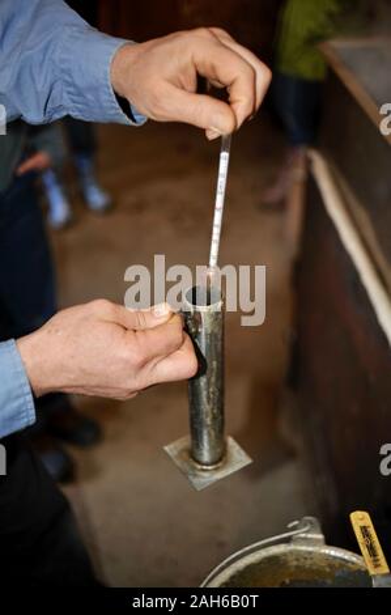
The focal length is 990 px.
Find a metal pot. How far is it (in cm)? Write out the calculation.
Pixel: (292, 563)
Edges: (215, 568), (362, 559)
Size in the image = √((362 - 215)² + (568 - 559)²) = 147 px
Actual size ≈ 16.8 cm
Distance = focal length · actual size / size in the image = 990 · 16.8 / 147 = 113.1 cm
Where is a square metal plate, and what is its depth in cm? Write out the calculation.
Pixel: (200, 473)
Edges: (173, 461), (251, 462)
Size in the image = √((251 - 173)² + (462 - 461)²) = 78 px
Actual size ≈ 9.6 cm
Distance = focal length · actual size / size in the image = 990 · 9.6 / 78 = 121.8 cm
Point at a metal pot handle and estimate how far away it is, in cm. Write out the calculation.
Pixel: (292, 535)
Edges: (202, 584), (319, 524)
Size in the image = √((319 - 202)² + (584 - 524)²) = 131 px
Actual size ≈ 15.1 cm
Distance = focal length · actual size / size in the image = 990 · 15.1 / 131 = 114.1 cm
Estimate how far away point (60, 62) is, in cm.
126.6
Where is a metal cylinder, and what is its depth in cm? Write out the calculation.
Pixel: (207, 374)
Edges: (204, 287), (207, 469)
Size in the image = √((207 - 204)² + (469 - 287)²) = 182 px
Actual size ≈ 21.1 cm
Distance = focal length · actual size / size in the image = 990 · 21.1 / 182 = 114.8 cm
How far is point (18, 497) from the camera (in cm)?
138.5
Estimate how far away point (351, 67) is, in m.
1.627
